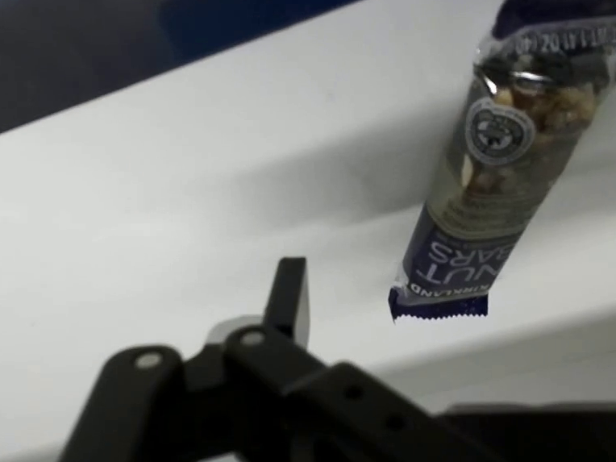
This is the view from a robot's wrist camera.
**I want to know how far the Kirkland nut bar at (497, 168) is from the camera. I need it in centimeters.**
15.5cm

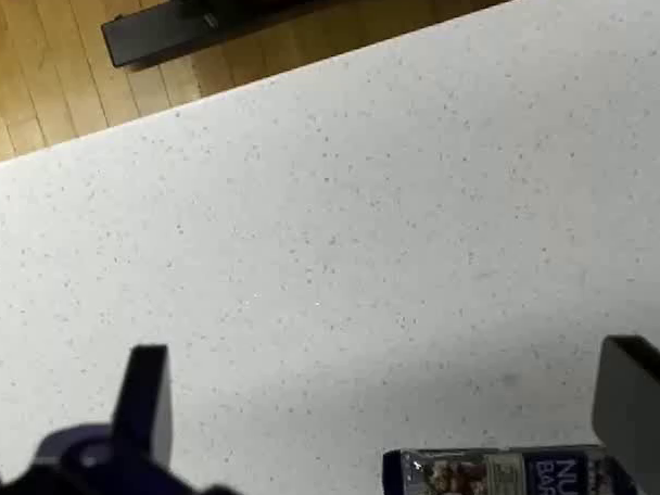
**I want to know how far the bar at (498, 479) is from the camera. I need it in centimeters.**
52.3cm

